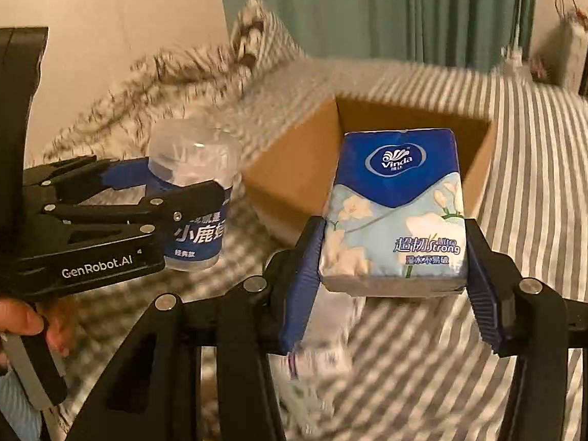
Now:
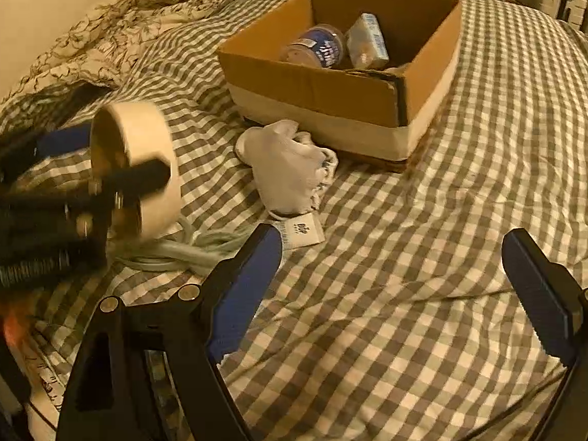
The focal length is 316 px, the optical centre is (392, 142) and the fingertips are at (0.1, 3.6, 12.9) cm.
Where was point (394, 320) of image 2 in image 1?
out of view
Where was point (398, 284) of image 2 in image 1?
[420, 417]
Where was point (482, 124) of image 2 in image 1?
[510, 249]
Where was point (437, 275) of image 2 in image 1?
[456, 410]
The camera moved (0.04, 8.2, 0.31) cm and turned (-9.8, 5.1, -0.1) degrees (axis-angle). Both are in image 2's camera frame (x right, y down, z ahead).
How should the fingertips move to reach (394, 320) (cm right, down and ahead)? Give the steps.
In image 1: out of view, so can't triangulate
Depth by eye: about 18.8 cm
Right of the camera: about 0.2 cm
Down from the camera: about 12.0 cm
From the fingertips = (right, down, depth) - fingertips = (0.2, 12.0, 18.8) - (0.1, 3.6, 12.9) = (0.1, 8.4, 5.9) cm
Between the fingers? no
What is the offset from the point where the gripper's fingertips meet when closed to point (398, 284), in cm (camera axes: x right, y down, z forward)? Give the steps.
In image 1: (420, 417)
Lens distortion: too large to triangulate
Depth by eye: about 20.7 cm
Right of the camera: about 0.4 cm
Down from the camera: about 10.0 cm
From the fingertips = (right, down, depth) - fingertips = (0.4, 10.0, 20.7) - (0.1, 3.6, 12.9) = (0.3, 6.4, 7.8) cm
Between the fingers? no
